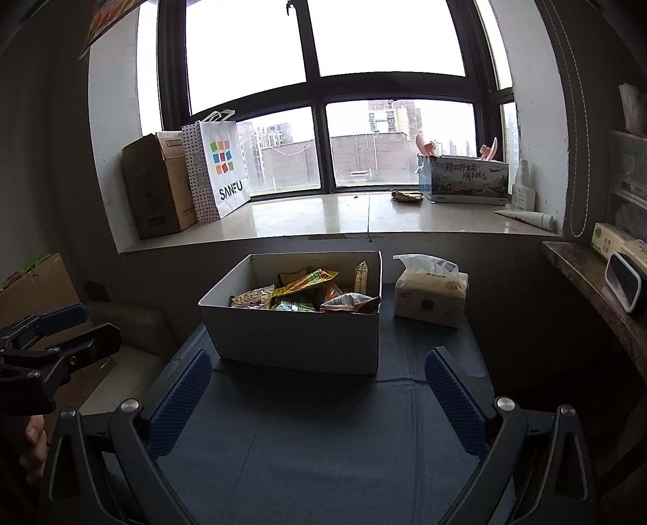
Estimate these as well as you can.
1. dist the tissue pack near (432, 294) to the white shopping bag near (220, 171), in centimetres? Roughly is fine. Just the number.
90
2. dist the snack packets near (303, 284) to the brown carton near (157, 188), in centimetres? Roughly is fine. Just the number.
72
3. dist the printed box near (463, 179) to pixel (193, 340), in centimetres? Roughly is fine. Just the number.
92
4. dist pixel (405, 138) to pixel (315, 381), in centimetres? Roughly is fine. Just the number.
102
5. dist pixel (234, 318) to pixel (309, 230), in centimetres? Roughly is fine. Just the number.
33
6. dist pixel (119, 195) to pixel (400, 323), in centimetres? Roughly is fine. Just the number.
106
